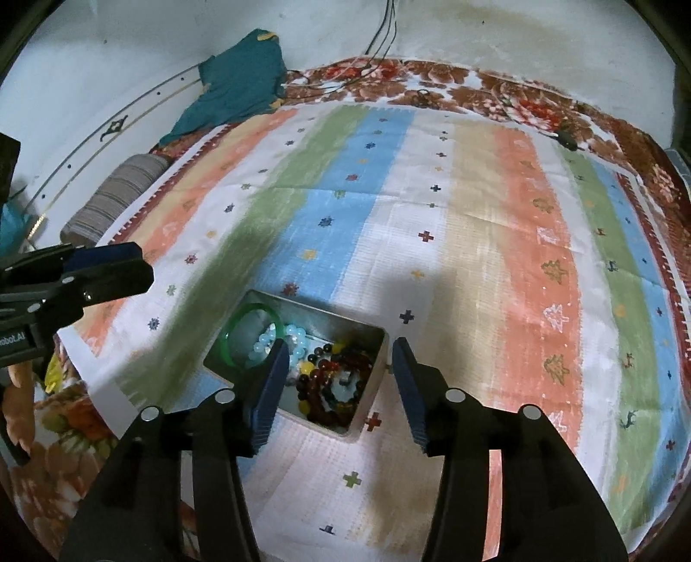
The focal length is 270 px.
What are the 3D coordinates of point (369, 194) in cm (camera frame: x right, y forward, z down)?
(3.8, 39.2, -13.5)

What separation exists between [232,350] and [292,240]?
0.18m

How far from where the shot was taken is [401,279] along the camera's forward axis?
30.2 centimetres

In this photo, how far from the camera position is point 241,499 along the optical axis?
0.04m

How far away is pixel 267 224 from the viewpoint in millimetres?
389

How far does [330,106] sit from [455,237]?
57.9 cm

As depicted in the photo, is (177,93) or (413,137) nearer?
(413,137)

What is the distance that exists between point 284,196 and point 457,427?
424mm

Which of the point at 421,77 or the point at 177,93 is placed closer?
the point at 421,77

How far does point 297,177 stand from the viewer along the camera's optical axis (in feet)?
1.47

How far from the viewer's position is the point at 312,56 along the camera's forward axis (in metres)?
0.77

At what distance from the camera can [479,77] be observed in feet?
1.91

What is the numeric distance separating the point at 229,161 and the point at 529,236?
0.62m

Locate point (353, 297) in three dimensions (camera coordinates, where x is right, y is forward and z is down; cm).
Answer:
(1.0, 30.0, 1.7)

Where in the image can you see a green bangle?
(233, 342)

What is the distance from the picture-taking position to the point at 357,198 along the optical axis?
1.282 feet

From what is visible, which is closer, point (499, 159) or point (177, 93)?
point (499, 159)

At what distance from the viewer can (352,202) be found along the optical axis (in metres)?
0.39

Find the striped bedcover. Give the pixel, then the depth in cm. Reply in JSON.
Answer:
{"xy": [475, 225], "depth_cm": 32.9}
